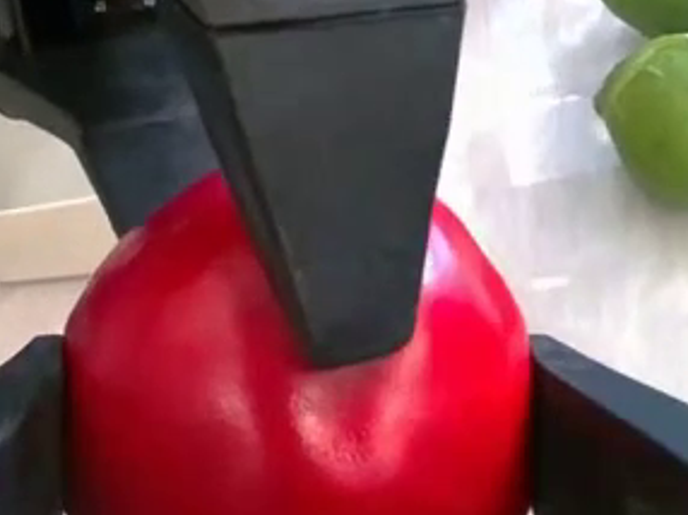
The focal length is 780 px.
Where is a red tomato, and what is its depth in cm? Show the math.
Pixel: (299, 501)
Edge pixels: (68, 422), (525, 422)
Size in pixels = 525 − 68 = 457 px
Real size ≈ 5.4 cm
Distance from the camera = focal length × real size / size in pixels = 780 × 5.4 / 457 = 9.2 cm
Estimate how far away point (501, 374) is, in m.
0.092
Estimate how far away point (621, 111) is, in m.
0.237
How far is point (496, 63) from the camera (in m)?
0.320
